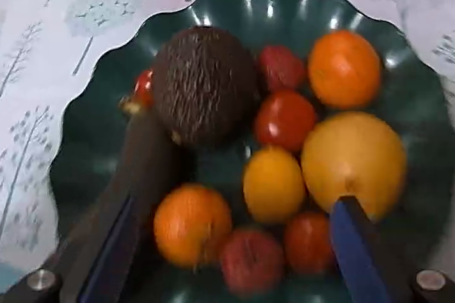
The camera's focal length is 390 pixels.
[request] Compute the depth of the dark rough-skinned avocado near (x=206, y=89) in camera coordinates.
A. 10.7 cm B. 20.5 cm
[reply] B
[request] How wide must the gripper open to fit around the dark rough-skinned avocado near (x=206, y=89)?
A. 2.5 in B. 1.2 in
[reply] A
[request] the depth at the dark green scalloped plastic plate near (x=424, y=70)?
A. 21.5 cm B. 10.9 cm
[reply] A
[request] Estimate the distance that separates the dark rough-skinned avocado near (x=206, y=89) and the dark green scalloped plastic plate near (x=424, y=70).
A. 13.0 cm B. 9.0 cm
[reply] A
